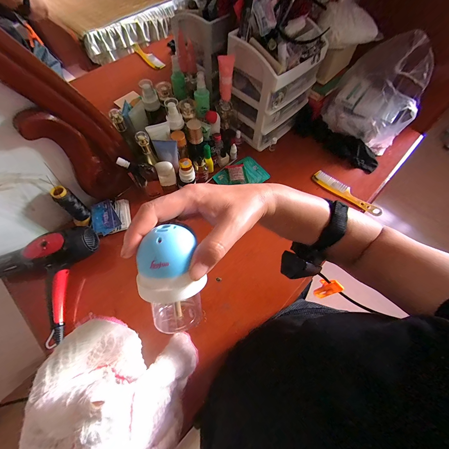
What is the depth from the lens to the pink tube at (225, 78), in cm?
55.4
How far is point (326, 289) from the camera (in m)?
0.38
